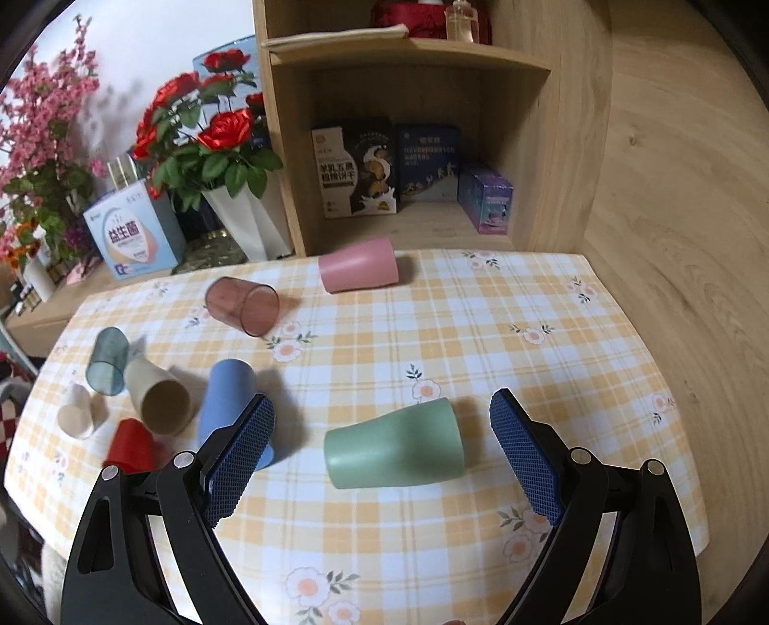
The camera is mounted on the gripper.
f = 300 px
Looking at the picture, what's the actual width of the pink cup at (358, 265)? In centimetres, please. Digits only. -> 6.4
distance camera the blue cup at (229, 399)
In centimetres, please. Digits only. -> 23.5
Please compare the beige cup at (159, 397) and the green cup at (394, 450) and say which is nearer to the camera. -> green cup
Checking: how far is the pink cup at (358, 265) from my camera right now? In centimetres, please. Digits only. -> 39.7
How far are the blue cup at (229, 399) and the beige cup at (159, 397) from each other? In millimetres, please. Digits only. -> 140
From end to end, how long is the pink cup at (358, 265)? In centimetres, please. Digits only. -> 10.6
